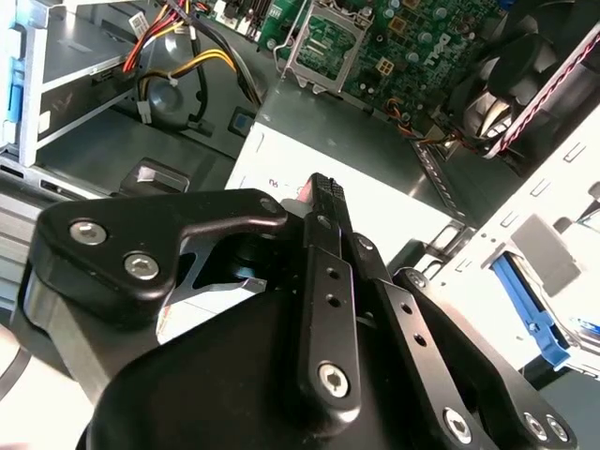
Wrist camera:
Q1. Which has the lower depth value, pixel (389, 415) or pixel (313, 251)?
A1. Pixel (389, 415) is nearer the lens.

Q2. Tell me how far into the scene pixel (498, 177) sits, measured from the camera. (Unit: inches)
A2. Estimated at 9in.

Q3. How far into the scene is pixel (560, 70), counting from the camera, in inches?
A3. 7in from the camera.

